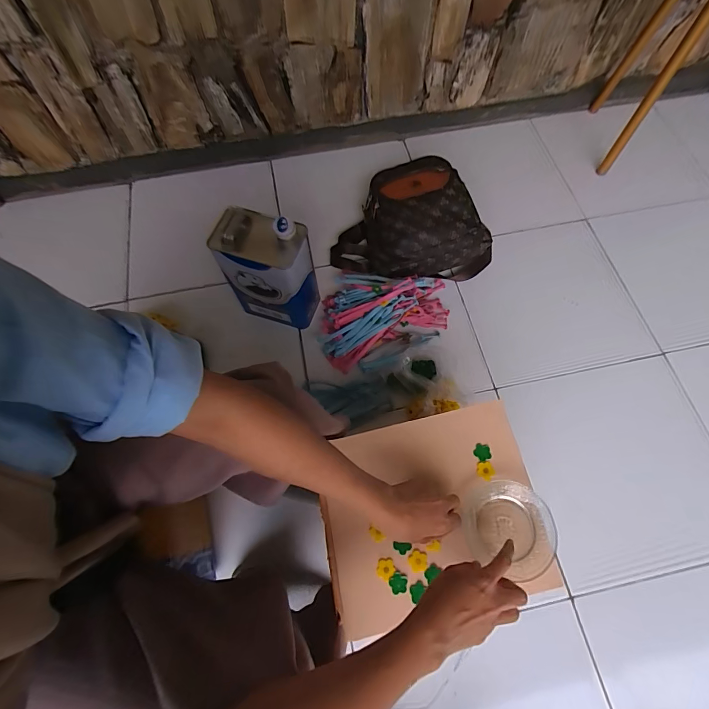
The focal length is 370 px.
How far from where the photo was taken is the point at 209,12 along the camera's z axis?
2.477ft

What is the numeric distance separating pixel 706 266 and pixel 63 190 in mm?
1624

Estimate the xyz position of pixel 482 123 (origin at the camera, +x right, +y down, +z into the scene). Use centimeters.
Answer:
(36.5, -65.7, 105.6)

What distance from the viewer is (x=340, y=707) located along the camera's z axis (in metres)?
0.275

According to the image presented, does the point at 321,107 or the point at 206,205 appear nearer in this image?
the point at 321,107

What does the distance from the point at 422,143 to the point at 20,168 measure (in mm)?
1033

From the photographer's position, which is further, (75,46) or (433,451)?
(75,46)

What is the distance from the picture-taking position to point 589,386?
31.56 inches

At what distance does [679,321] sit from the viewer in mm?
872

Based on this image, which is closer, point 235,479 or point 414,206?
point 235,479

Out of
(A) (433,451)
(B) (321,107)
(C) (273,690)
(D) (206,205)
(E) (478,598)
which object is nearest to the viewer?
(C) (273,690)

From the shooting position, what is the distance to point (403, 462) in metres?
0.522

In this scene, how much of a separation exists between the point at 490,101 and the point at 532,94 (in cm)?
11.9

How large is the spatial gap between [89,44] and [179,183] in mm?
318

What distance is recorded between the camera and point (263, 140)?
3.230 feet

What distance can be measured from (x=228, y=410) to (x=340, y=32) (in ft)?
2.981

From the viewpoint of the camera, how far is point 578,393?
0.805m

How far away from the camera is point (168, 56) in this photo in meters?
0.792

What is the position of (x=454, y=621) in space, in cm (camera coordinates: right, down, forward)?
(9.4, 25.2, 35.0)

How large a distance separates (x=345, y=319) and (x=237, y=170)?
0.579 m

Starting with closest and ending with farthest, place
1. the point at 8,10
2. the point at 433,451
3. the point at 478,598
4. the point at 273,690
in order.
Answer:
the point at 273,690 < the point at 478,598 < the point at 433,451 < the point at 8,10

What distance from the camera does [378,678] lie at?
0.976ft

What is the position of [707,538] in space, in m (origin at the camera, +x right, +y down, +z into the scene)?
(0.643, 0.335, 0.675)
